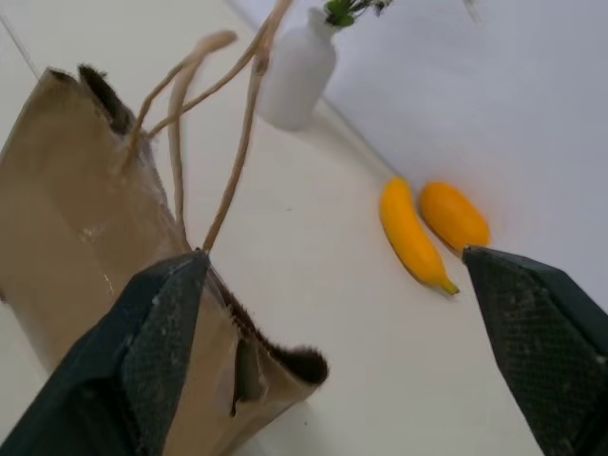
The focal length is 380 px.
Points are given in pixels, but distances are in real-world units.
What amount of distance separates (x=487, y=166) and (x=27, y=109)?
0.513 metres

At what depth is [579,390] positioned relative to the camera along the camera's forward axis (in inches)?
2.42

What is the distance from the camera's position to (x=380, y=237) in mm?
465

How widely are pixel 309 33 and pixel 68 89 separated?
0.338 meters

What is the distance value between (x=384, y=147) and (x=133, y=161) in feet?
1.616

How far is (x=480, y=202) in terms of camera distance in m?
0.527

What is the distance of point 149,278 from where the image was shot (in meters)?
0.076

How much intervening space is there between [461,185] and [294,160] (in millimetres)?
247

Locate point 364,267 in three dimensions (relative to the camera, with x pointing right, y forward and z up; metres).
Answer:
(0.072, 0.413, -0.044)

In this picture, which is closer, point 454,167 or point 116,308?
point 116,308

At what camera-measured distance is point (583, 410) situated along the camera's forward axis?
61mm

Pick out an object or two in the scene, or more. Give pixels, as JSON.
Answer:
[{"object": "bag", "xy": [85, 219]}]

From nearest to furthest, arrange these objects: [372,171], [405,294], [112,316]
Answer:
[112,316] → [405,294] → [372,171]

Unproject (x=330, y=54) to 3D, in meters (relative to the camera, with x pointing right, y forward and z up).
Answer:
(0.038, 0.456, 0.212)

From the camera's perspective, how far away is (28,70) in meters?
0.362

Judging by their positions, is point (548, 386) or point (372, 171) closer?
point (548, 386)

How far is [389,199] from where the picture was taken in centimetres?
49.4

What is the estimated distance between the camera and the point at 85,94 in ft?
0.584
